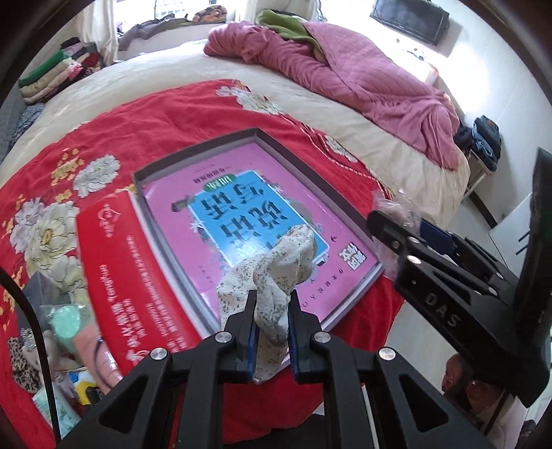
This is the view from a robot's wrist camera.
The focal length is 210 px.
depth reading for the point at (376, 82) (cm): 51
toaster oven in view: No
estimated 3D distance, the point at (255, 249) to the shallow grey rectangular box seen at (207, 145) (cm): 19
